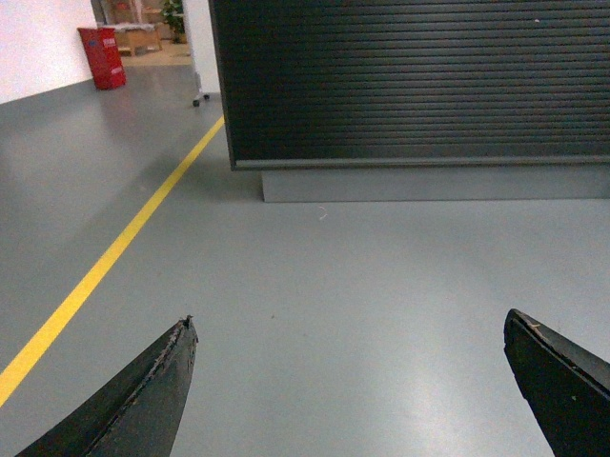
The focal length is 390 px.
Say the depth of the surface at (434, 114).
Approximately 1228mm
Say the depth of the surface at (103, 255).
Approximately 1196mm
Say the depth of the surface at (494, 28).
Approximately 1117mm
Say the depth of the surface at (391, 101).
Approximately 1206mm
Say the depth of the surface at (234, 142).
Approximately 1293mm
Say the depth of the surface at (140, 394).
Approximately 74mm
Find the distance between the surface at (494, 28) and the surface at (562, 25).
Approximately 197mm
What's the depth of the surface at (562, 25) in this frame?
Approximately 1111mm
